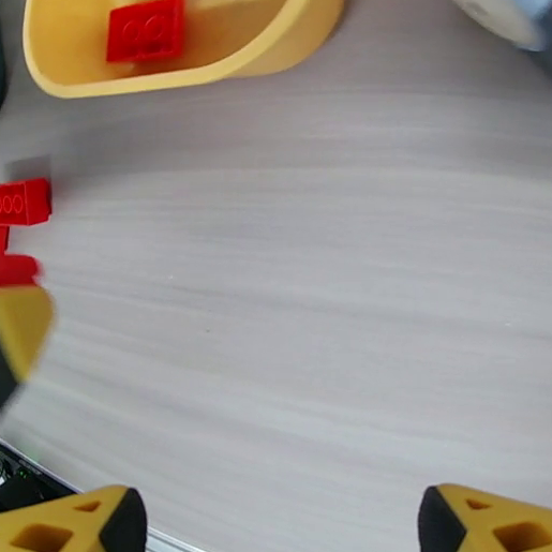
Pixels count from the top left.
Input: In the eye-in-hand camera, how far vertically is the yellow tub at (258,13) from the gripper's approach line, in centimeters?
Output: up: 11.7 centimeters
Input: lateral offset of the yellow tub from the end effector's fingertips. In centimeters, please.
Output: left: 1.7 centimeters
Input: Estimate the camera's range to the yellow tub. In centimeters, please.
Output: approximately 18.4 centimeters
